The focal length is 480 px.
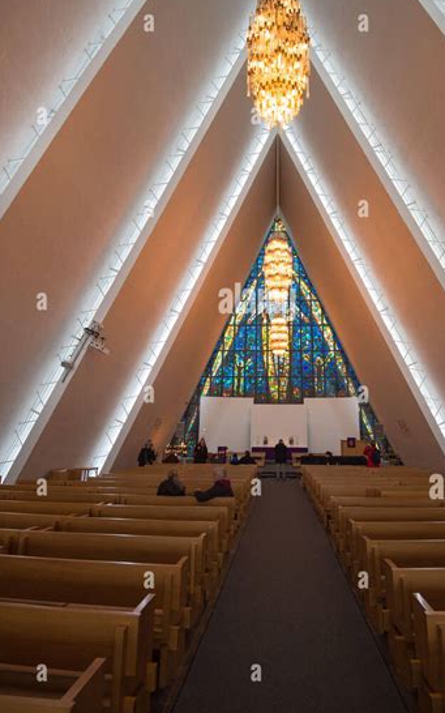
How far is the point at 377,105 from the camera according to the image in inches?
338

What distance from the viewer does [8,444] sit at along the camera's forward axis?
8521 mm

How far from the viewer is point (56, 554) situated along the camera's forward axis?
3.70 meters

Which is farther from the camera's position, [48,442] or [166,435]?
[166,435]

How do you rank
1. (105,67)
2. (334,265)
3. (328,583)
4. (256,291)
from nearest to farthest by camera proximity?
(328,583)
(105,67)
(334,265)
(256,291)

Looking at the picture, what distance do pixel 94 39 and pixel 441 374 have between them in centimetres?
880

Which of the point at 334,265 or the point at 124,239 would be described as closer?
the point at 124,239

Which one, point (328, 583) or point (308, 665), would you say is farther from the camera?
point (328, 583)

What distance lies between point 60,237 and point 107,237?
4.92 ft

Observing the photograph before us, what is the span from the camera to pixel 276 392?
75.9 feet

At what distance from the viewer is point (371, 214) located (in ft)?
33.1

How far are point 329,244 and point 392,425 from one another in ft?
20.2

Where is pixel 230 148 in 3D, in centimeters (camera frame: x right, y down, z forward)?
(21, -524, 1171)

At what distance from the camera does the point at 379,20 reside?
290 inches

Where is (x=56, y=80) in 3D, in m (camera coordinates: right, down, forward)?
(-2.21, -3.71, 6.40)

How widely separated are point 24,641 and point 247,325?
72.5 feet

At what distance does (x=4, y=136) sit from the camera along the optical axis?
591cm

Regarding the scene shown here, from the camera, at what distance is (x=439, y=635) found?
84.3 inches

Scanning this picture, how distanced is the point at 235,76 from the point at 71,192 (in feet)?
17.0

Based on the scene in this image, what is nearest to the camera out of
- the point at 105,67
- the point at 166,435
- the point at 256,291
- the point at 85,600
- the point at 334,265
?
the point at 85,600

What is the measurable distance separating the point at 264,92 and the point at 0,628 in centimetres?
602

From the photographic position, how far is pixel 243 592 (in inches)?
189

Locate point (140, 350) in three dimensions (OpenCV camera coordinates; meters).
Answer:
(-2.00, -0.17, 11.96)
